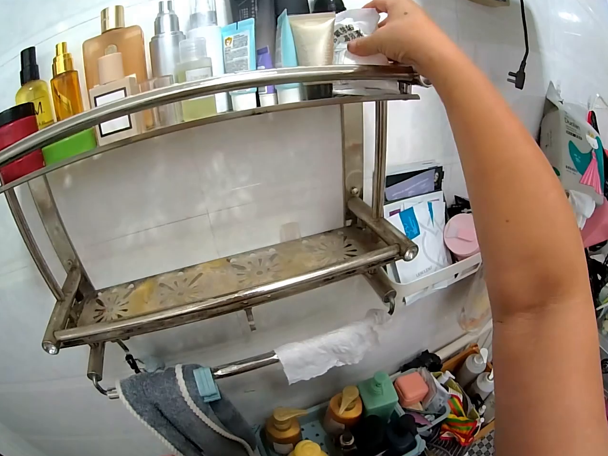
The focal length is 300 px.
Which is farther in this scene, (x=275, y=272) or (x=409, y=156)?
(x=409, y=156)

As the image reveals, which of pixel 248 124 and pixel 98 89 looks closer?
pixel 98 89

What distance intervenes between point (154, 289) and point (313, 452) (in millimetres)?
414

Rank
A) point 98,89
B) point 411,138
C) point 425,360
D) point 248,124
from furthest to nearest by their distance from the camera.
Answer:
point 425,360 > point 411,138 > point 248,124 > point 98,89

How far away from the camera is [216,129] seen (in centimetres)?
34.5

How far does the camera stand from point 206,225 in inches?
15.82

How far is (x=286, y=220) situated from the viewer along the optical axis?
0.441 meters

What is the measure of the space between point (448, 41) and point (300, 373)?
435 mm

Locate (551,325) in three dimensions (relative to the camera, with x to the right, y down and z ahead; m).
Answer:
(0.152, 0.059, 0.126)

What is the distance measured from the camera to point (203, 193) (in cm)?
38.1

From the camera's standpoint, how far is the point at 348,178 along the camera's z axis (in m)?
0.451

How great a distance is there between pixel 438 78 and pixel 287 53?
14.4cm

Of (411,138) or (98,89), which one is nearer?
(98,89)

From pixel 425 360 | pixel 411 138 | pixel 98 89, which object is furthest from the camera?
pixel 425 360

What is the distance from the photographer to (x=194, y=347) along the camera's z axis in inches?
19.68

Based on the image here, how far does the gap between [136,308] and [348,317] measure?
0.421 meters

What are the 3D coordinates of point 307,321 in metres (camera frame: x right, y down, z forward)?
(0.007, 0.186, 0.569)

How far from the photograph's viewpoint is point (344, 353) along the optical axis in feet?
1.346

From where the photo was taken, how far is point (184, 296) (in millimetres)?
350

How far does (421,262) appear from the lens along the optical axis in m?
0.470

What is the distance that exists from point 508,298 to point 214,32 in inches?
14.42

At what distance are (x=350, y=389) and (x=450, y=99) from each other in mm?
479

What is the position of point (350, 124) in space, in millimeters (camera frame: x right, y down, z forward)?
(68, -152, 413)
